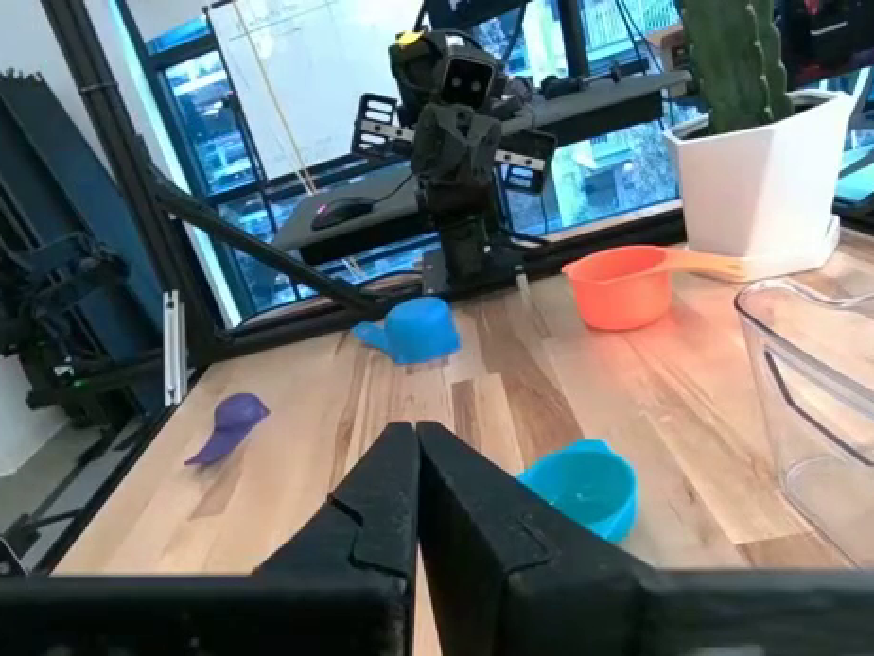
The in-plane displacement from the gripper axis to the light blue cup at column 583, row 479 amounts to 11 centimeters right and 14 centimeters down.
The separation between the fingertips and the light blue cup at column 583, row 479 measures 27 centimeters.
